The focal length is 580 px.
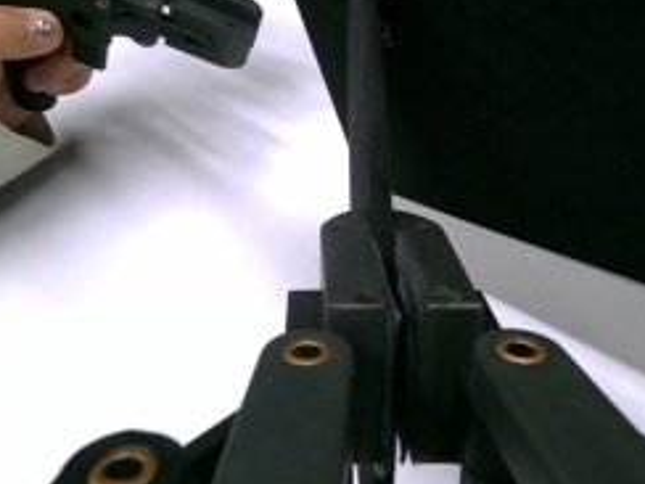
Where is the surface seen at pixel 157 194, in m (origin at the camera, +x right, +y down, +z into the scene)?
(-0.088, -0.026, 0.308)

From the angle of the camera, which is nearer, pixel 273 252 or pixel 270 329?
pixel 270 329

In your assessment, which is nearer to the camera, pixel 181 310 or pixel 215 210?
pixel 181 310

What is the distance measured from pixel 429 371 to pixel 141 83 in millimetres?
355

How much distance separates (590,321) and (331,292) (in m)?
0.149

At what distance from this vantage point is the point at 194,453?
0.218 ft

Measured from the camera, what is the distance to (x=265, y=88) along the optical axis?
0.336m

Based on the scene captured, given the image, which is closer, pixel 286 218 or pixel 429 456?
pixel 429 456

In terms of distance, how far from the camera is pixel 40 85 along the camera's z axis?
306 millimetres

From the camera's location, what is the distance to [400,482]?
0.613 feet

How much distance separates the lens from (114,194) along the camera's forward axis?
31.9 cm

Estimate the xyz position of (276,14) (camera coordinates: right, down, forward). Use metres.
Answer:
(-0.031, -0.154, 0.383)

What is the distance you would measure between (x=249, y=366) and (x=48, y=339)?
106mm

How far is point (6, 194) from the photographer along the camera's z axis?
0.351 metres

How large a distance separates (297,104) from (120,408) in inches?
7.06

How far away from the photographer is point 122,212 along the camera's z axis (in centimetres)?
30.7

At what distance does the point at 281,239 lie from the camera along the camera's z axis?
26.2cm
